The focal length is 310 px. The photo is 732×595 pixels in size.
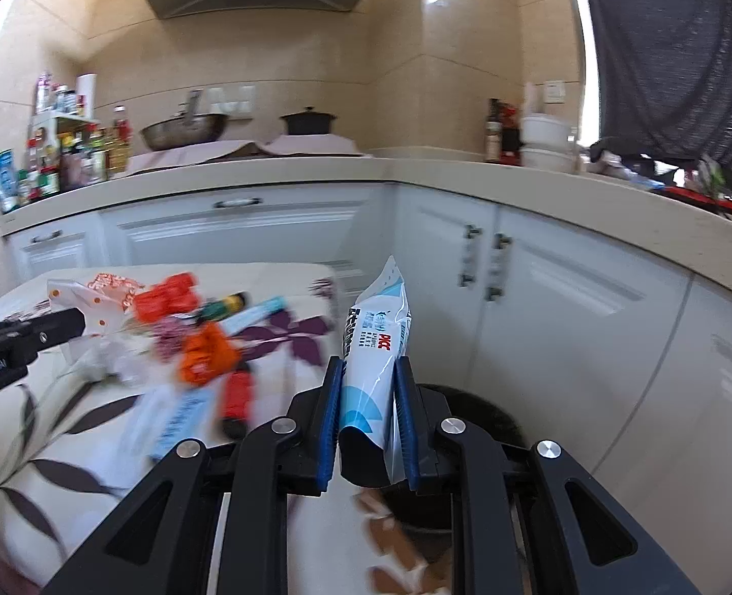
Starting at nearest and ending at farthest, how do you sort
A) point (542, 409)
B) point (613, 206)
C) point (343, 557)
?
point (343, 557) < point (613, 206) < point (542, 409)

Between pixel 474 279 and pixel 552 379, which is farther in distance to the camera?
pixel 474 279

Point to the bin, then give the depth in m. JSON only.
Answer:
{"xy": [491, 419], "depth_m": 0.438}

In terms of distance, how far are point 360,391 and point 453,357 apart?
617 mm

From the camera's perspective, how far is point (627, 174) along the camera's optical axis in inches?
23.10

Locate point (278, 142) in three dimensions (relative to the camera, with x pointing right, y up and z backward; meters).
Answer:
(-0.263, 0.463, -0.831)

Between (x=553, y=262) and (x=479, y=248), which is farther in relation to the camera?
(x=479, y=248)

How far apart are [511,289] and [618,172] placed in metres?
0.60

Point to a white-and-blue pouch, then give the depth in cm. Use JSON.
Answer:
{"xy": [374, 337], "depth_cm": 12.0}

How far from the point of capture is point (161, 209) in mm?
625

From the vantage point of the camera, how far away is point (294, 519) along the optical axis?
0.13 meters

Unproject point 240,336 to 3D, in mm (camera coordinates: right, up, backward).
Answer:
(-126, -39, -295)

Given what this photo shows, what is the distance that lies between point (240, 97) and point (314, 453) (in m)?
1.27

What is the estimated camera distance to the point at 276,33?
36.44 inches

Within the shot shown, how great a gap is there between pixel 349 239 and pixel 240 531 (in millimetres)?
823

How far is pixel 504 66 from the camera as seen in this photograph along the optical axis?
823 mm

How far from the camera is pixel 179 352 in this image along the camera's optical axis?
26.1 cm

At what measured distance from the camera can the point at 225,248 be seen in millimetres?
729

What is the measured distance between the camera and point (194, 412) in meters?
0.19
